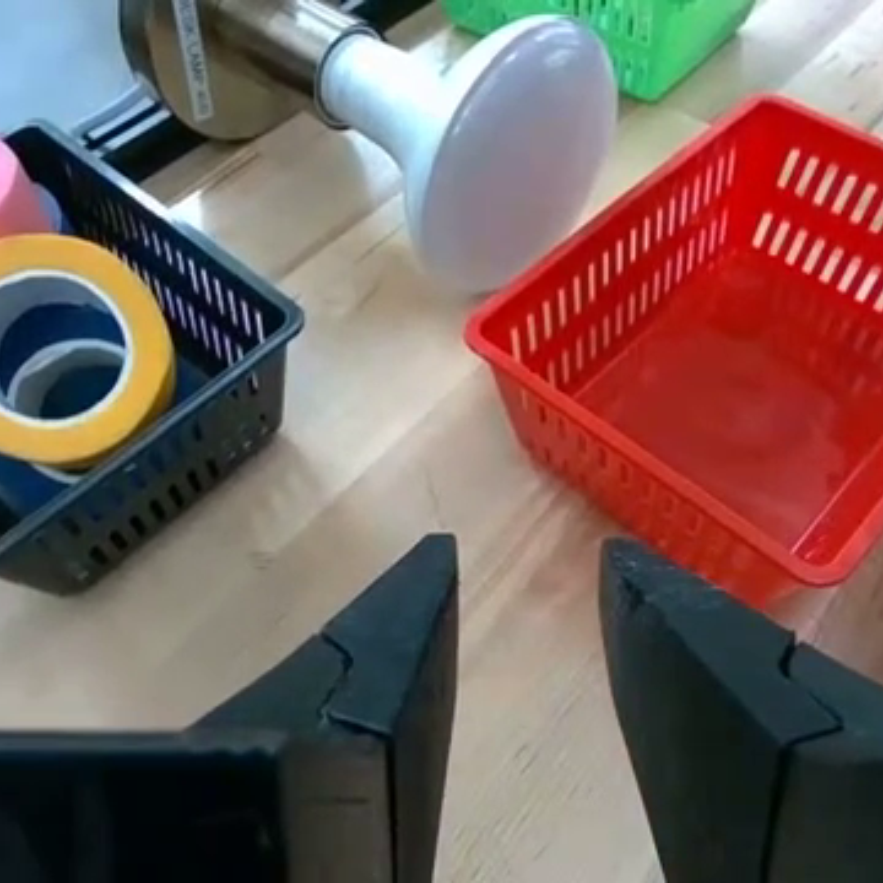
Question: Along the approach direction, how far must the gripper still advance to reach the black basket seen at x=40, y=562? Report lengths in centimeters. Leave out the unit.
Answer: 9.0

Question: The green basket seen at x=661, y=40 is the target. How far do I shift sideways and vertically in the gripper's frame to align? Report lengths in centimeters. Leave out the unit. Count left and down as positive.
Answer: [-7.7, -10.5]

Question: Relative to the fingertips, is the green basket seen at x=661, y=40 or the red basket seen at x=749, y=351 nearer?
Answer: red basket

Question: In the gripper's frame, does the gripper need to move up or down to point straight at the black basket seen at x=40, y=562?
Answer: down

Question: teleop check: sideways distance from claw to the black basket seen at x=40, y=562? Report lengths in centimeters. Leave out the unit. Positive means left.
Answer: 12.1

